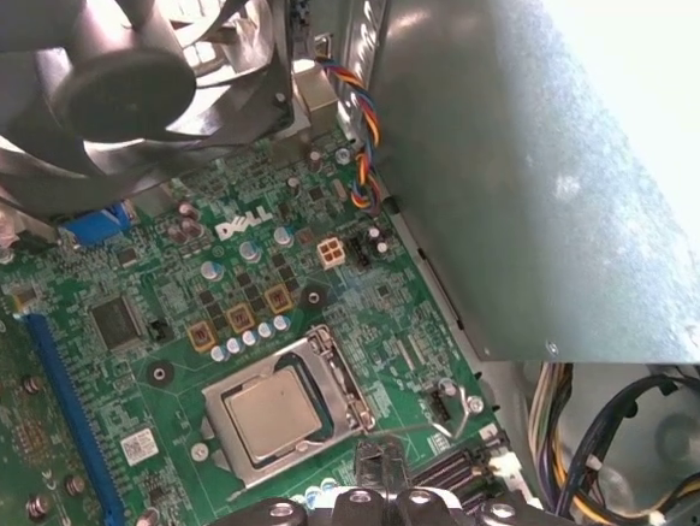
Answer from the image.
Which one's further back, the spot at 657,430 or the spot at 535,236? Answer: the spot at 657,430
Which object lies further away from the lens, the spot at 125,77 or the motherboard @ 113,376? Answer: the motherboard @ 113,376
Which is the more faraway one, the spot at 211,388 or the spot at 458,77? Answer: the spot at 211,388
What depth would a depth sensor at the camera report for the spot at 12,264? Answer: 21.3 cm
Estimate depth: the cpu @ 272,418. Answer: 20.3 cm
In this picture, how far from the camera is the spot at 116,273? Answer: 21.6 cm
